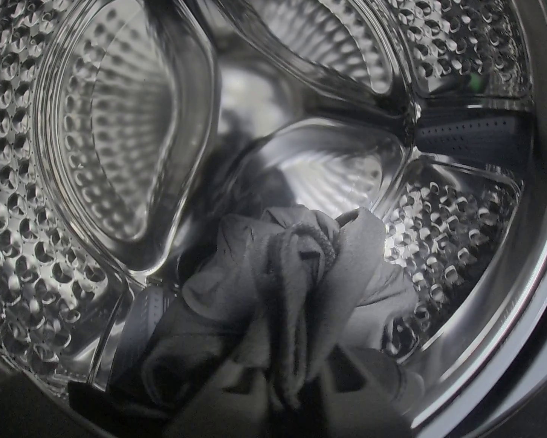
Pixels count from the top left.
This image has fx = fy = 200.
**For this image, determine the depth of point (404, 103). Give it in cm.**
approx. 22.8 centimeters

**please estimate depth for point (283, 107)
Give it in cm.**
approx. 18.2 centimeters

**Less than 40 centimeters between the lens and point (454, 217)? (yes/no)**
yes

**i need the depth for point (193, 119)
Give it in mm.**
approx. 163 millimeters

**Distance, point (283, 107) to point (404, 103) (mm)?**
approx. 199 millimeters

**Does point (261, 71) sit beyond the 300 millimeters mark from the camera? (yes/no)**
no

